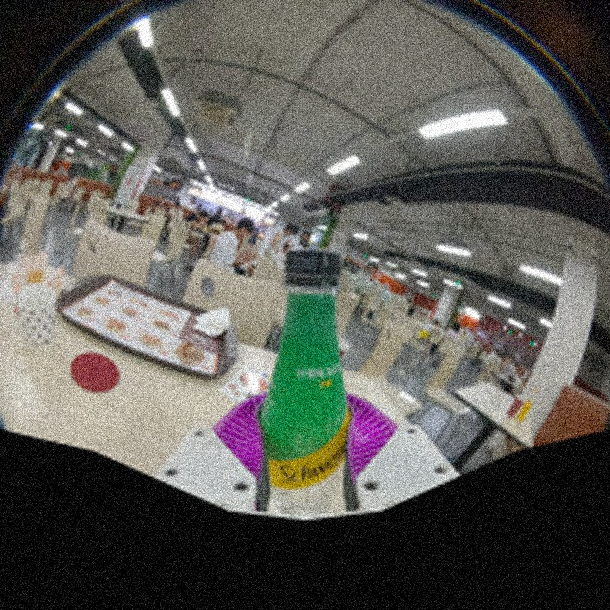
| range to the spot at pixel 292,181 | 6.56 metres. |
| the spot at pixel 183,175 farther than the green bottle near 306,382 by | 5.78 metres. |
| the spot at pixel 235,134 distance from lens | 4.43 metres. |
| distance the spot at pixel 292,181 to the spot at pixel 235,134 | 2.51 metres. |
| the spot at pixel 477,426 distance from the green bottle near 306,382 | 4.03 metres. |
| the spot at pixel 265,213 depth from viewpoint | 7.09 metres. |
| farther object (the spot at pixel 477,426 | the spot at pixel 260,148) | The spot at pixel 260,148. |
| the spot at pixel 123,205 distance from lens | 4.49 metres. |
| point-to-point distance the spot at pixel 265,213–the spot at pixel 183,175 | 3.02 metres. |
